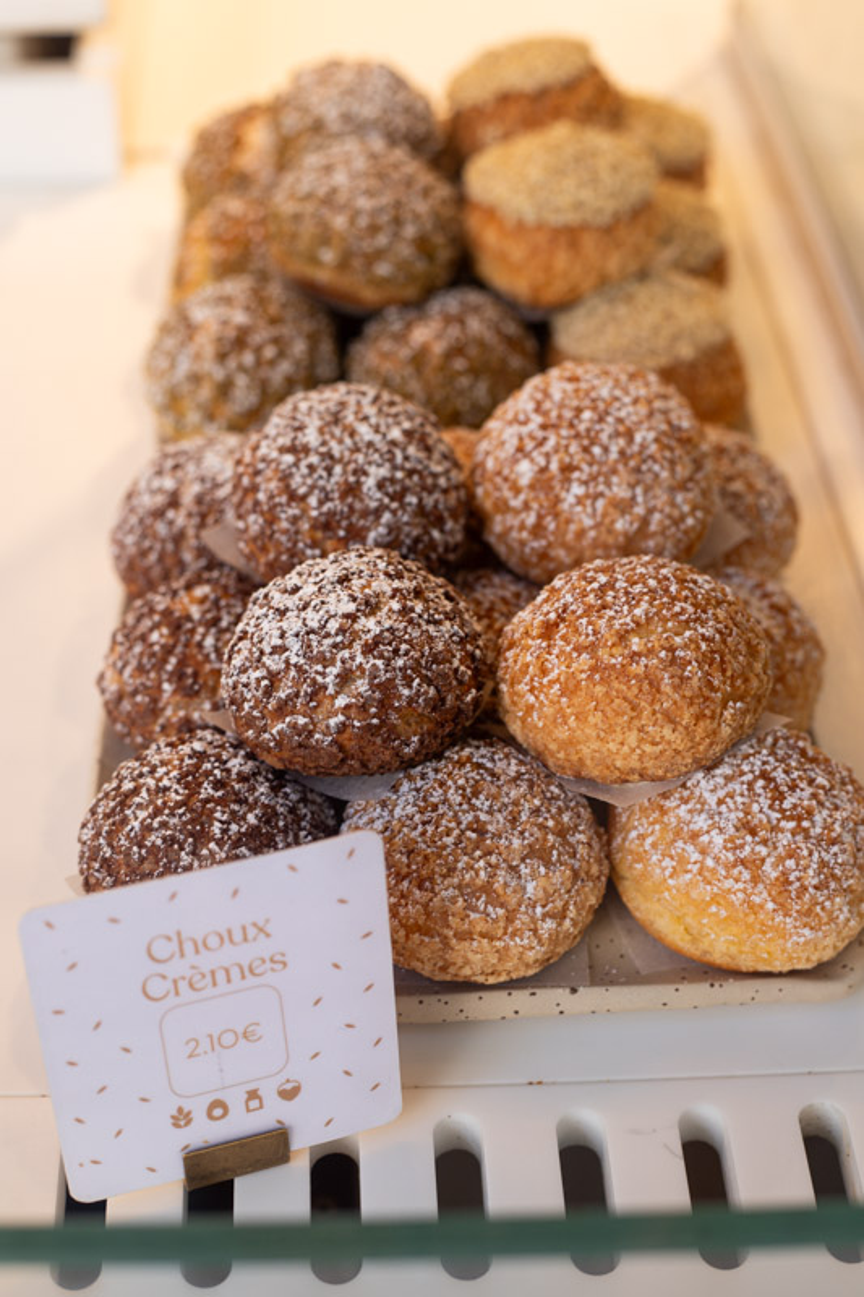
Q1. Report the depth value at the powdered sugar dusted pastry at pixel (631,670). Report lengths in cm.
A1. 51.7 cm

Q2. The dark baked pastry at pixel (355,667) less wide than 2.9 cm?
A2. No

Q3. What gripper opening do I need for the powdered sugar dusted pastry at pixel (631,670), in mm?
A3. 73 mm

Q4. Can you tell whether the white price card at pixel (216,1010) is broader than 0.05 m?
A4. Yes

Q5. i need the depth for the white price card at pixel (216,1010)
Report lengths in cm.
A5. 47.6 cm

